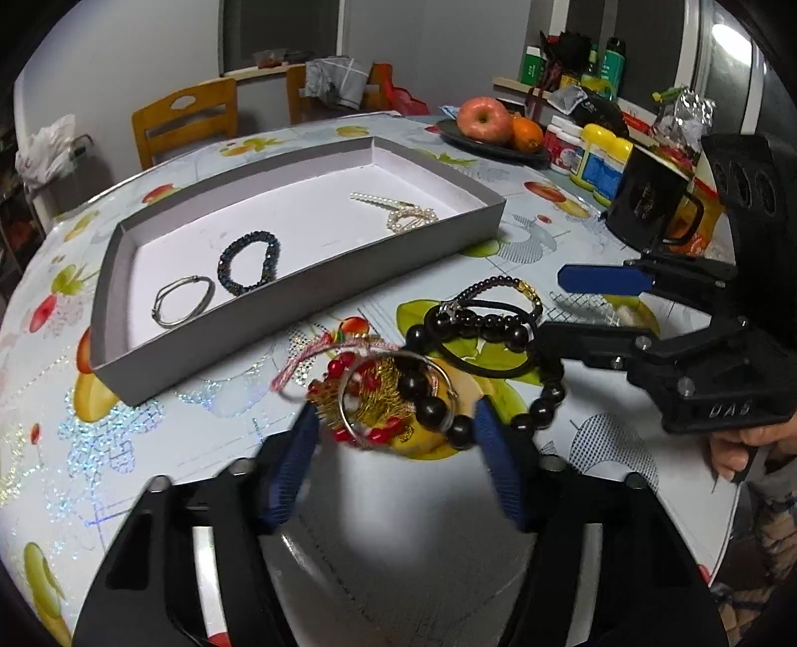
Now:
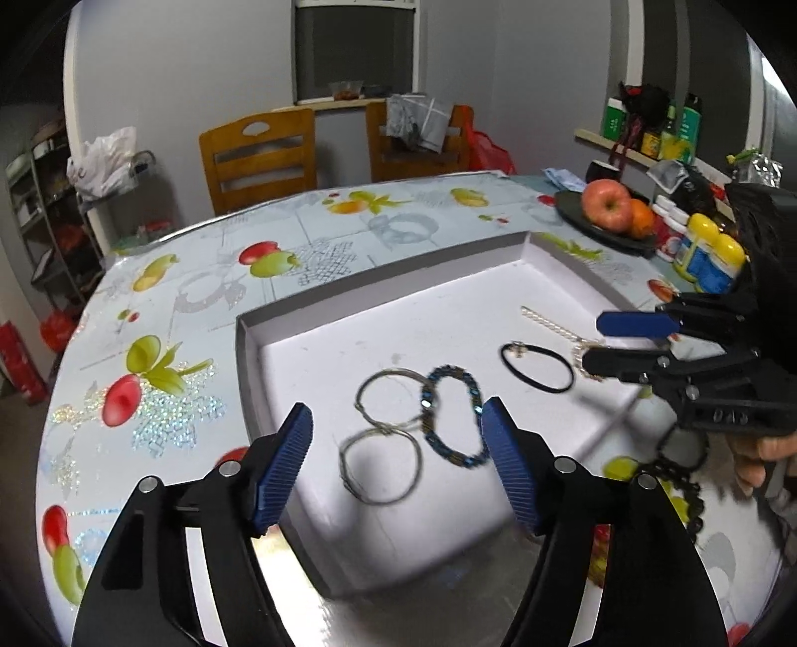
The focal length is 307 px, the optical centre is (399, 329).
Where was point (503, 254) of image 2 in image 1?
[349, 158]
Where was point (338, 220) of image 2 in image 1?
[226, 161]
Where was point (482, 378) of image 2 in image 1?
[286, 238]
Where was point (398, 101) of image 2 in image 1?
[317, 64]
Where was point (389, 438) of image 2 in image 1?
[195, 284]
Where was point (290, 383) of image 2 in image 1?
[147, 264]
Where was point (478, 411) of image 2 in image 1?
[268, 257]
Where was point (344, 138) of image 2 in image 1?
[267, 104]
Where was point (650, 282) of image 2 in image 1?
[529, 183]
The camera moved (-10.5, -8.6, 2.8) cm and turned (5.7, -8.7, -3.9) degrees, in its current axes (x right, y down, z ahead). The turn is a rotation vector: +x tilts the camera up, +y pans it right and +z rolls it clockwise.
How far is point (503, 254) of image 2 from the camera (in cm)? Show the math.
Match in image 1: (349, 158)
Lens distortion: too large to triangulate
Depth by eye ≈ 29.8 cm
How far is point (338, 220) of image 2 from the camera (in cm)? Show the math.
Match in image 1: (226, 161)
Lens distortion: too large to triangulate
Depth by eye ≈ 39.3 cm
